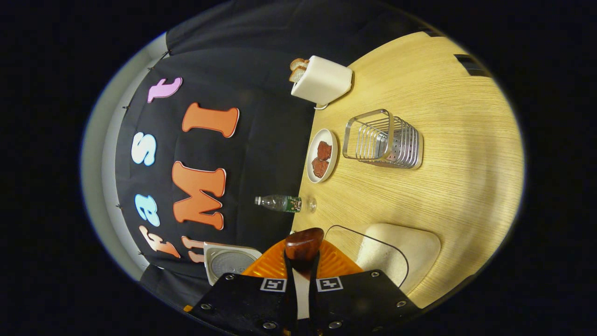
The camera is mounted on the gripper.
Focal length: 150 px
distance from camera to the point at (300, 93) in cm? Looks like 45.5cm.
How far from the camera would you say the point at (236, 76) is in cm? 56.7cm, roughly.
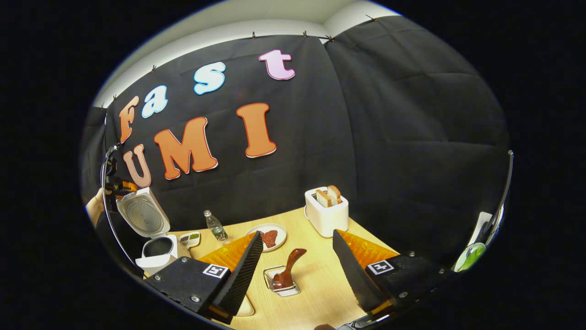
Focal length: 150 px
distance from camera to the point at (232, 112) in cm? Looks like 63.9cm.
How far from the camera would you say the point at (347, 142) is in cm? 84.3cm, roughly.
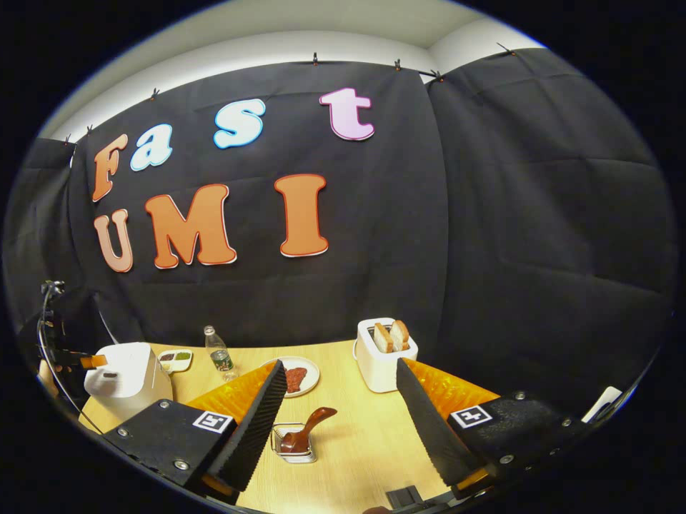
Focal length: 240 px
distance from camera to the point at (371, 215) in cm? Looks like 76.7cm.
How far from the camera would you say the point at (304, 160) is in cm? 68.9cm, roughly.
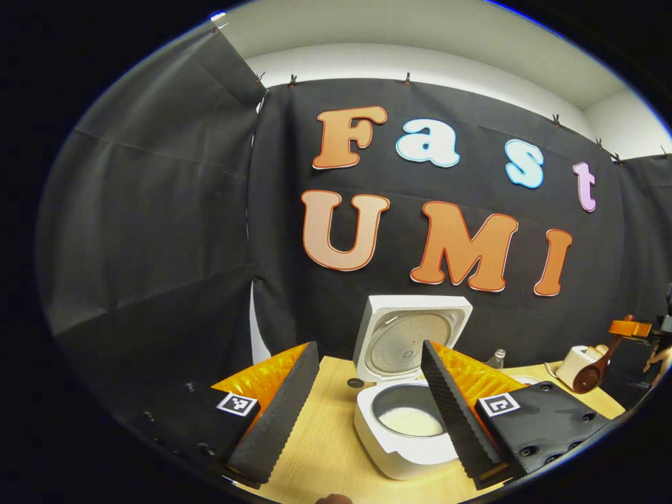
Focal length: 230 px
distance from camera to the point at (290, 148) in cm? Looks like 81.9cm.
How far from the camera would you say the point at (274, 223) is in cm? 86.0cm, roughly.
